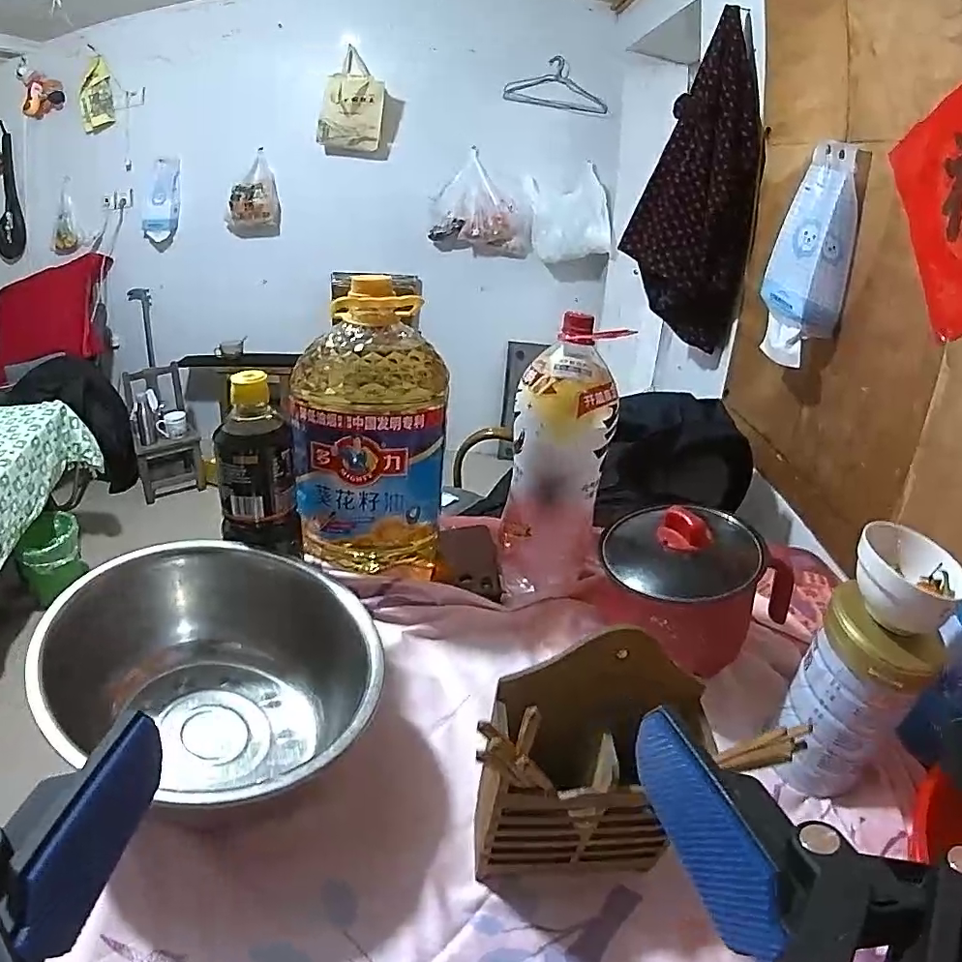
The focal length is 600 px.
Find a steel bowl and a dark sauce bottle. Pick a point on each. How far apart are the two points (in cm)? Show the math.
Steel bowl: at (251, 660), depth ≈ 54.5 cm
Dark sauce bottle: at (255, 477), depth ≈ 51.4 cm
Offset in the image plane ≈ 16.9 cm
Depth offset = 54.5 - 51.4 = 3.1 cm
Total distance = √(offset in the image plane² + depth offset²) = √(16.9² + 3.1²) = 17.2 cm
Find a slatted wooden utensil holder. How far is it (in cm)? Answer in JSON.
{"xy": [589, 695], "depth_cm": 36.0}
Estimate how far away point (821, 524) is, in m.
0.833
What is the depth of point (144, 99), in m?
1.896
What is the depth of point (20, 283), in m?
2.207
